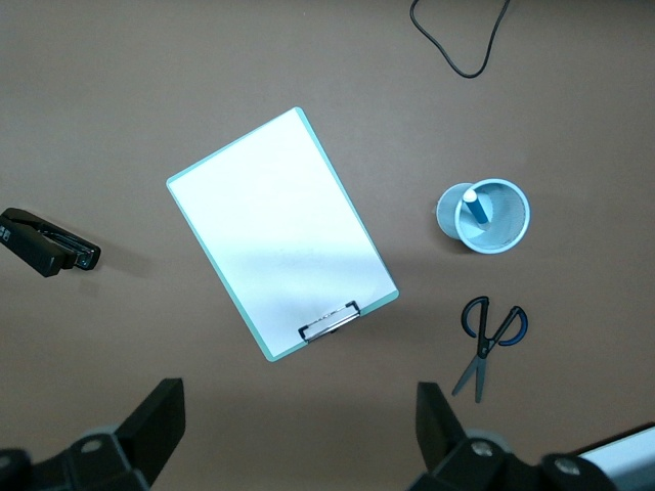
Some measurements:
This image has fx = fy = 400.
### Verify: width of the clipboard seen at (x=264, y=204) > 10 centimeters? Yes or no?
Yes.

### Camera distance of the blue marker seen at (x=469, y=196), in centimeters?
Approximately 45.1 centimeters.

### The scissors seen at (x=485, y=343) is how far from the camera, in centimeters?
Approximately 58.5 centimeters.

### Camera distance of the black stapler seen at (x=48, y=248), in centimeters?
Approximately 50.8 centimeters.

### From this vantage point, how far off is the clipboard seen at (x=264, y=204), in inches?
Approximately 22.5 inches.

